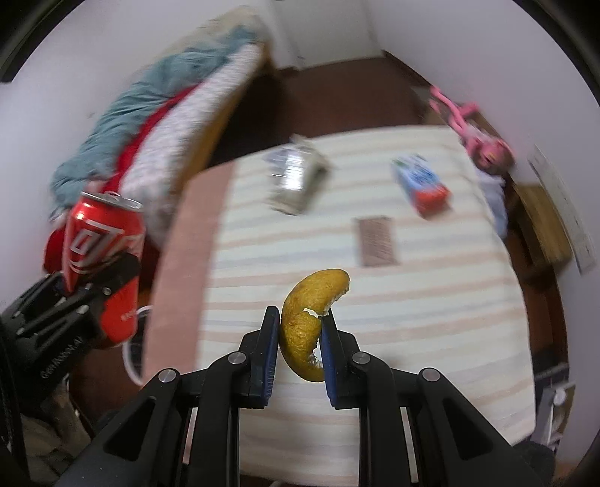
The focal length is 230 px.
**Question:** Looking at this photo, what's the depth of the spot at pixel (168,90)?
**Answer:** Around 97.5 centimetres

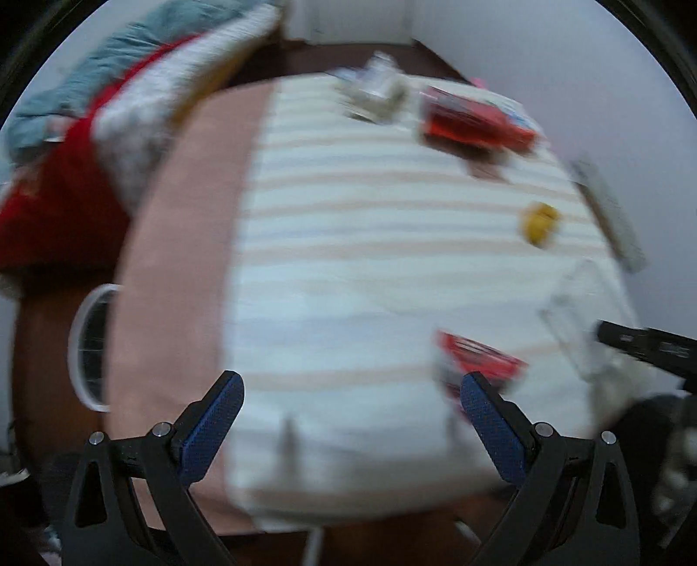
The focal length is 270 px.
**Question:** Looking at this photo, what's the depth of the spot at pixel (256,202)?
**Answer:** Around 23.3 centimetres

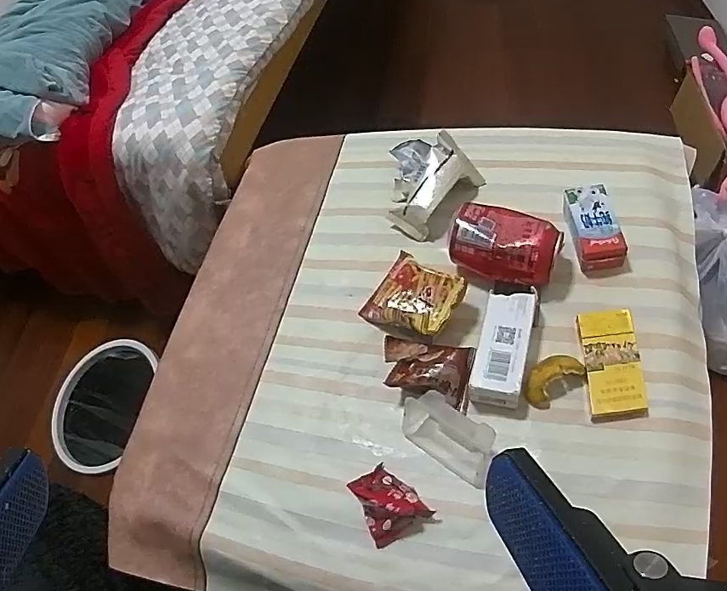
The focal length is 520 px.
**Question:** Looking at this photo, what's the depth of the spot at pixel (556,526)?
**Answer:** Around 8.9 centimetres

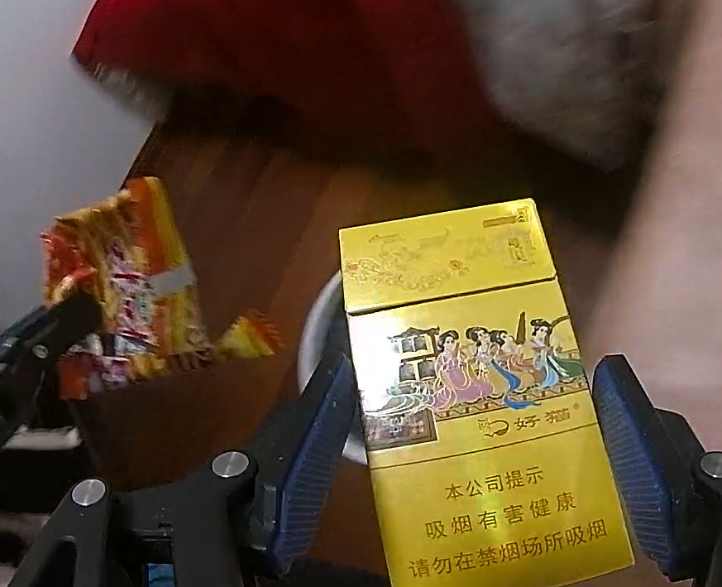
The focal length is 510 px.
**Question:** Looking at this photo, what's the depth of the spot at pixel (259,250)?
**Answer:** Around 114.3 centimetres

